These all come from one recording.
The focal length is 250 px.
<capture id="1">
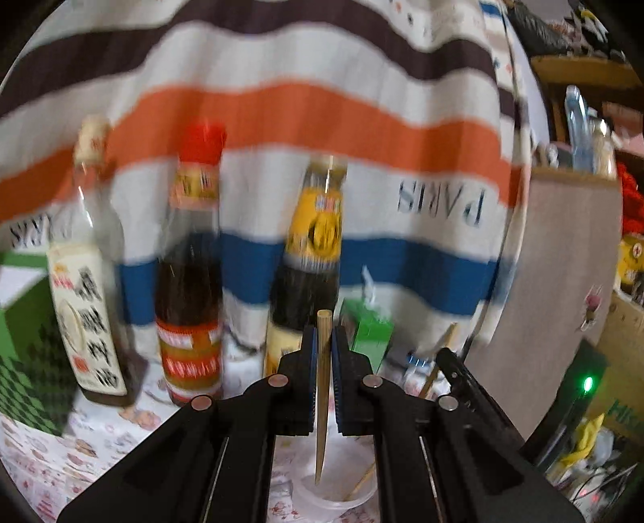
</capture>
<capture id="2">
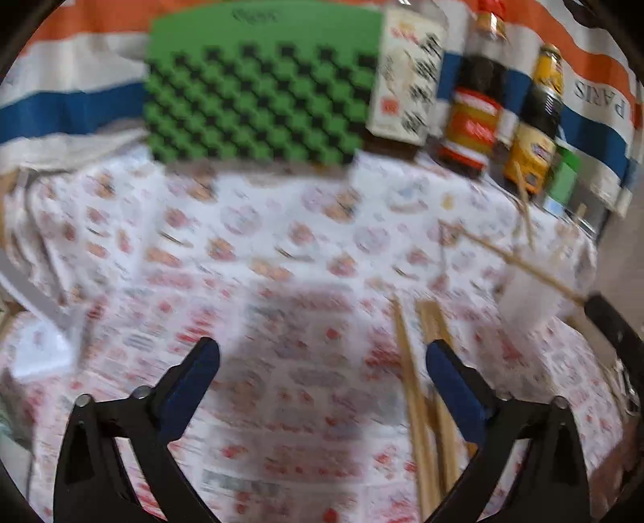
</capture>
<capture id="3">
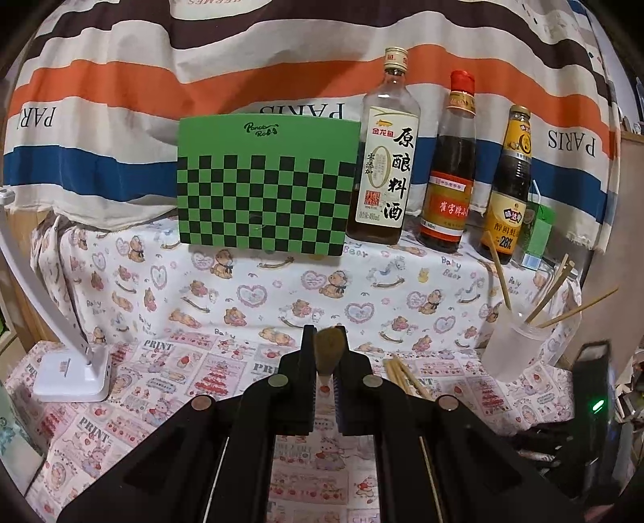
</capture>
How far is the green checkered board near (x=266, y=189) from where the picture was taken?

Depth: 21.6 centimetres.

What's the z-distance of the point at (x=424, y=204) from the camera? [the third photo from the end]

Roughly 26.4 centimetres.

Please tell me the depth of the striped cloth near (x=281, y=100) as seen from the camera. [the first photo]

Estimated at 17.0 centimetres.

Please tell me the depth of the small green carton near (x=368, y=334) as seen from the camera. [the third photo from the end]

The depth is 24.4 centimetres.

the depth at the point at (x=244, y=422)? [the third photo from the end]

It's roughly 6.0 centimetres from the lens.

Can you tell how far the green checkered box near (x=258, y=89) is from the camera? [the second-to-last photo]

The depth is 13.6 centimetres.

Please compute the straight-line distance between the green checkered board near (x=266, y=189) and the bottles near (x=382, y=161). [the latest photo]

approx 13.6 centimetres

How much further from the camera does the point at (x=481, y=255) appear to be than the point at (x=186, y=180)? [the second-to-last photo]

Just about 7.8 centimetres.

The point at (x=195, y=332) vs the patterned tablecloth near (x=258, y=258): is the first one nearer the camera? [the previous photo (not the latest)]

Yes

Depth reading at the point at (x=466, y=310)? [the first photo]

Close to 22.8 centimetres.

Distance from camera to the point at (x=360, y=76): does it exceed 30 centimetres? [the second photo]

No

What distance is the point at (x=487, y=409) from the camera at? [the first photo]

Estimated at 9.5 centimetres.

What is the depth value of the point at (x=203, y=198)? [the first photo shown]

Roughly 16.3 centimetres.

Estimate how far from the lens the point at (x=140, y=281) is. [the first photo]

Somewhere near 17.2 centimetres.

